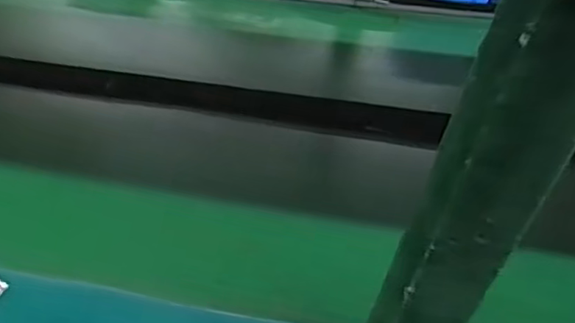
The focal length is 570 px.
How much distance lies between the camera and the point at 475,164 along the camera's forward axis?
287 millimetres

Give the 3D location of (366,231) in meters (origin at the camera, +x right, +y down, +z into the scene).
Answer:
(0.062, 0.060, 0.510)

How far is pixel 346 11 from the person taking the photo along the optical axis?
0.931 m

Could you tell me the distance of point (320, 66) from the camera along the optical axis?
0.910 m

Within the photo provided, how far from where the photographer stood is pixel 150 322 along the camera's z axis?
1.390 ft

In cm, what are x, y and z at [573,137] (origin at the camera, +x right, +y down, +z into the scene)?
(11.7, -0.9, 27.6)

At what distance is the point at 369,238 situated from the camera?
19.95 inches

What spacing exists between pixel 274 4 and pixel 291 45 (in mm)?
81

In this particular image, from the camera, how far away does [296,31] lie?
0.935m

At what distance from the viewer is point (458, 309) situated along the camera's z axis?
0.356m

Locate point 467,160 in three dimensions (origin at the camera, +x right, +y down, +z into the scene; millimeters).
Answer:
(79, 0, 289)

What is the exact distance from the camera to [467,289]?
345 mm

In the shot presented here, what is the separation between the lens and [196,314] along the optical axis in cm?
43.7
